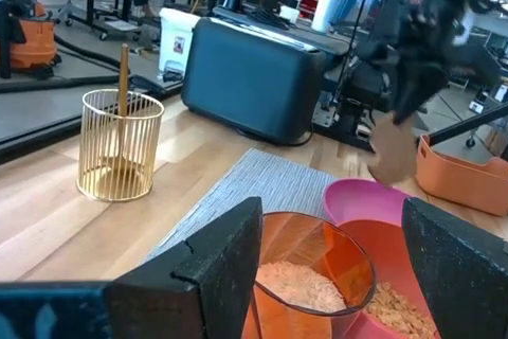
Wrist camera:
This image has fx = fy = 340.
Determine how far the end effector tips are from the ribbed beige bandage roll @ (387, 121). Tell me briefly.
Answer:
I don't see the ribbed beige bandage roll anywhere in the frame.
